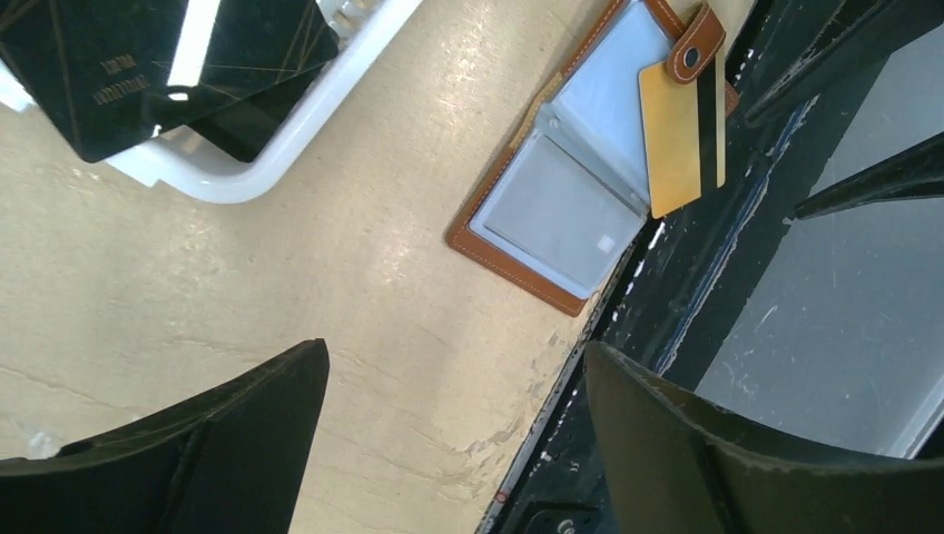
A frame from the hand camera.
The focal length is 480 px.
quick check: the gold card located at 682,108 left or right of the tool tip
right
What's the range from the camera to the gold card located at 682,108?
0.253 m
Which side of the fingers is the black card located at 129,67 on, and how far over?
left by 0.096 m
